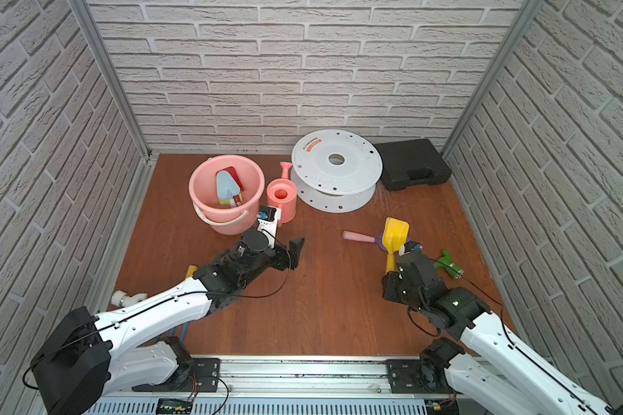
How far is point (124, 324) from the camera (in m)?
0.457
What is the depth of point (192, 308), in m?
0.532
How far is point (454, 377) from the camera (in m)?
0.621
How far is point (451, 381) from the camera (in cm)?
62.9
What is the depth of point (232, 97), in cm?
107.5
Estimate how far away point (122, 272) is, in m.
0.926
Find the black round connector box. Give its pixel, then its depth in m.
(446, 412), 0.740 m
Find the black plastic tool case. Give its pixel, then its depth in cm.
(408, 162), 111.0 cm
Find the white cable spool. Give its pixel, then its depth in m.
(333, 171), 1.042 m
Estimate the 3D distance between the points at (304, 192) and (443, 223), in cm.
47.2
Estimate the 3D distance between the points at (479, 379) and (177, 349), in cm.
59.5
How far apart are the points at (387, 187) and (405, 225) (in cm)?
26.1
